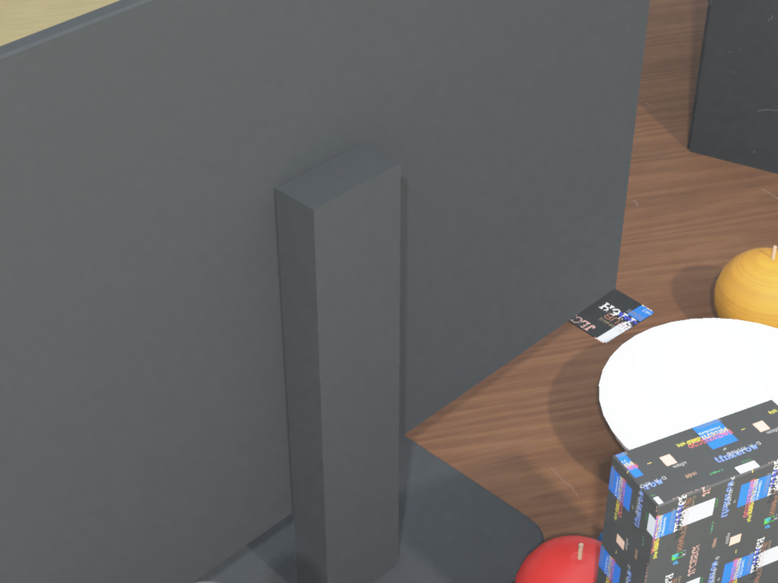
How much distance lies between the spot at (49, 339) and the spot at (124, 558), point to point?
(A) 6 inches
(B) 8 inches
(A) 6 inches
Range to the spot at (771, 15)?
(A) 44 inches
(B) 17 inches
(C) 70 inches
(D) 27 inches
(A) 44 inches
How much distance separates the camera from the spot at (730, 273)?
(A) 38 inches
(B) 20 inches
(A) 38 inches
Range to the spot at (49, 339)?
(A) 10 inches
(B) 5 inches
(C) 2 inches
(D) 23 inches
(D) 23 inches
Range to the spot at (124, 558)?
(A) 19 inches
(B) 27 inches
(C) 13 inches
(B) 27 inches
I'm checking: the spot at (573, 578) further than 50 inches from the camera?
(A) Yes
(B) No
(B) No
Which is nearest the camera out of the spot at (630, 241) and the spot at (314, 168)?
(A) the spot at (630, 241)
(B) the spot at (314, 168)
(B) the spot at (314, 168)
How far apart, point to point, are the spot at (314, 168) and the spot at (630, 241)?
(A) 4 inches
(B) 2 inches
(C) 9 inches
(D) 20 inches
(D) 20 inches
